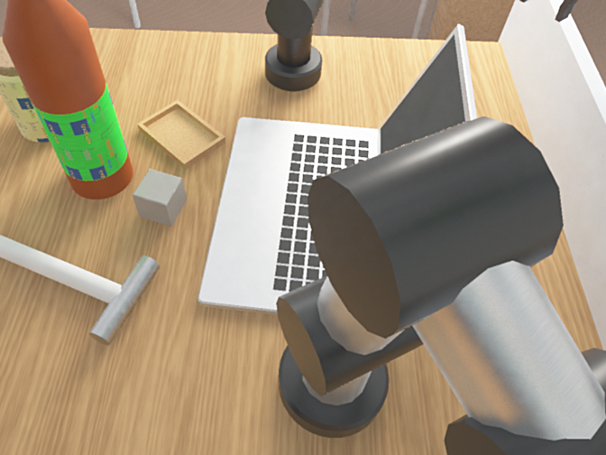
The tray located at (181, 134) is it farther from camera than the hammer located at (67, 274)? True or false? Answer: True
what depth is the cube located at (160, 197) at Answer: 0.656 m.
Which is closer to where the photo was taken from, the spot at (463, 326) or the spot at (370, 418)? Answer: The spot at (463, 326) is in front.
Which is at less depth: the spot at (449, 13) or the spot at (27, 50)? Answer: The spot at (27, 50), it seems.
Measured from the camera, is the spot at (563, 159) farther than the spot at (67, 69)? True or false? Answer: True
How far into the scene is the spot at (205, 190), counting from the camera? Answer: Its depth is about 0.728 m.
